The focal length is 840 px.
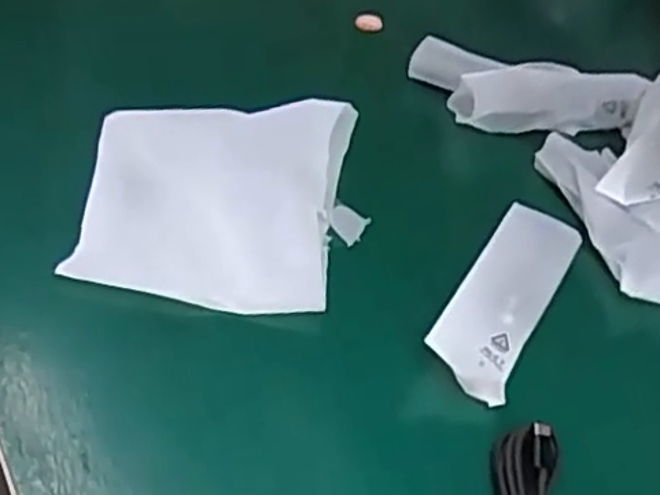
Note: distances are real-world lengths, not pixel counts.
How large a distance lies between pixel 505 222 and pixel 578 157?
0.101 m

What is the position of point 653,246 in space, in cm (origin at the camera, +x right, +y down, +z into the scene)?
(20.2, 0.1, 56.1)

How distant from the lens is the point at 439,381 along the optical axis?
516 mm

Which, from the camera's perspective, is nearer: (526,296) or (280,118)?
(526,296)

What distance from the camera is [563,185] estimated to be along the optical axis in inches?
24.08

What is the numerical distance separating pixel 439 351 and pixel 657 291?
6.36 inches

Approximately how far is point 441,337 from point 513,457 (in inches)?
2.90

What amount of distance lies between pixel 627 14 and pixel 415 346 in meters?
0.469

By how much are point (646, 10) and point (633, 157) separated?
29.1cm

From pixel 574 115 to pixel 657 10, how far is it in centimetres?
22.9

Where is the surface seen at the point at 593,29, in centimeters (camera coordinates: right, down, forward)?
(24.1, -20.1, 83.6)

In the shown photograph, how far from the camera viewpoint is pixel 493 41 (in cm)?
82.9

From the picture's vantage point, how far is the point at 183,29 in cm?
124.1

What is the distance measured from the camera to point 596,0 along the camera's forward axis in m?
0.834

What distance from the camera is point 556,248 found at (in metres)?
0.562

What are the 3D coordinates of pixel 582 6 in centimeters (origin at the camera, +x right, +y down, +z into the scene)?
(23.0, -22.2, 83.5)

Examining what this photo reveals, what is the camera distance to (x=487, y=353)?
482 mm

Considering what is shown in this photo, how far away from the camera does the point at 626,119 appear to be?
0.673 metres
